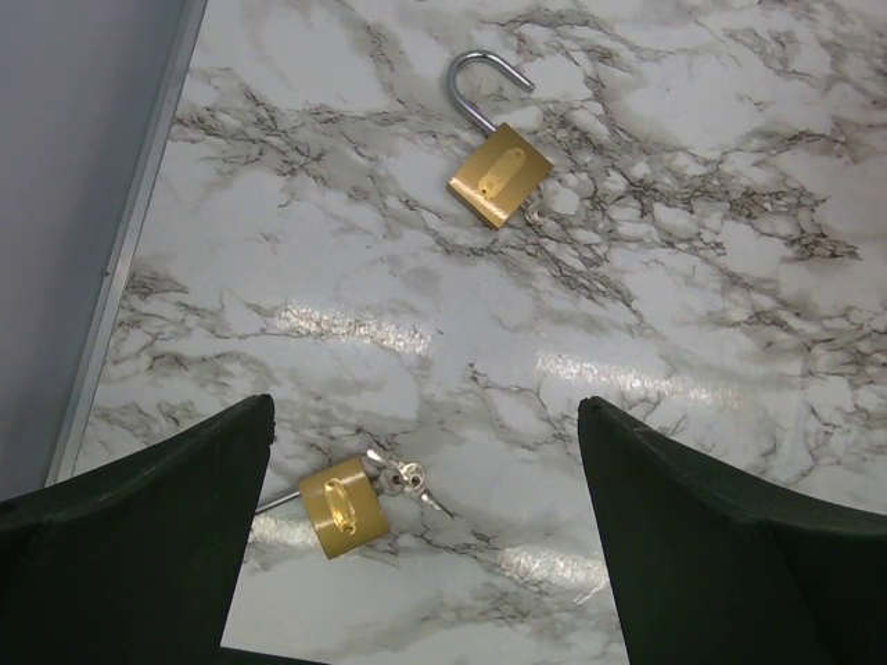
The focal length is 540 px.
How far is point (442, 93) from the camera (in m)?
0.410
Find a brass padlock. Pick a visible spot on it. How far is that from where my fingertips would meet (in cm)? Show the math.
Where the fingertips would meet: pixel (423, 407), depth ≈ 14.9 cm
Brass padlock: pixel (340, 499), depth ≈ 36.0 cm
Ahead = object depth - fingertip depth = 36.0 - 14.9 = 21.1 cm
Right of the fingertips ≈ -6.5 cm
Down from the fingertips ≈ 8.8 cm
Distance = √(ahead² + right² + down²) = √(21.1² + (-6.5)² + 8.8²) = 23.8 cm
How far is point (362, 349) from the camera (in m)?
0.385
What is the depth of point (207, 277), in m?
0.376
